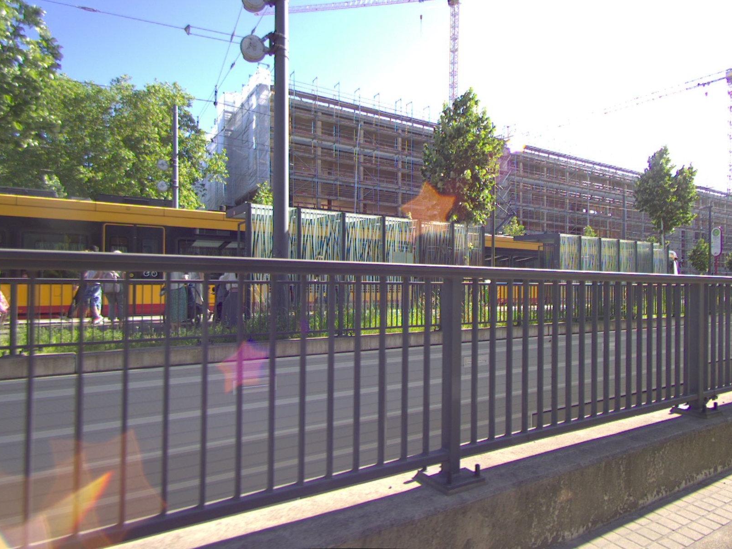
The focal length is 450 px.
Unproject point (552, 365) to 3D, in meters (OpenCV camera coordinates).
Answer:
(4.66, 2.19, 11.35)

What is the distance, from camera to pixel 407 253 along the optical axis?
12306mm

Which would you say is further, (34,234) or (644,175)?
(644,175)

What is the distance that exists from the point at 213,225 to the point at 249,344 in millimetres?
7003

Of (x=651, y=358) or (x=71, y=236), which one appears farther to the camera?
(x=71, y=236)

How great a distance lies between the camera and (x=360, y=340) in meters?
8.49

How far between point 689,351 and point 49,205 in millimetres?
13136

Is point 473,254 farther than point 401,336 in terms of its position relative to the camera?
Yes

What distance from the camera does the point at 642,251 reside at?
1856 cm

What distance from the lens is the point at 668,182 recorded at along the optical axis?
645 inches

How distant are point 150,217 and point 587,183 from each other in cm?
7703

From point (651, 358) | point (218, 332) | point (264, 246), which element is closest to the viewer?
point (651, 358)

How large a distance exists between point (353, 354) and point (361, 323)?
790 mm

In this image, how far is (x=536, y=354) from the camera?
11.0 meters

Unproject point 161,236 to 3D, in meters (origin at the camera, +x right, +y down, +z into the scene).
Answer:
(-5.76, -1.03, 12.55)

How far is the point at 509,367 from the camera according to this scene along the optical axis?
10.5 m

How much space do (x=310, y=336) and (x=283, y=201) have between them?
2.95 meters

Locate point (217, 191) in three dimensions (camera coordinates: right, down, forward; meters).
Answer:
(-17.24, -9.23, 52.15)

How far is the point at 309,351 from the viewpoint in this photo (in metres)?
7.98

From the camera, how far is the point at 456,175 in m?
10.7

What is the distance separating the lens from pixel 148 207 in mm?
12372

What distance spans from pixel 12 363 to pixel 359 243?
7530mm

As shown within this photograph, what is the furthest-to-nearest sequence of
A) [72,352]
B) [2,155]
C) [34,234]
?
[2,155]
[34,234]
[72,352]
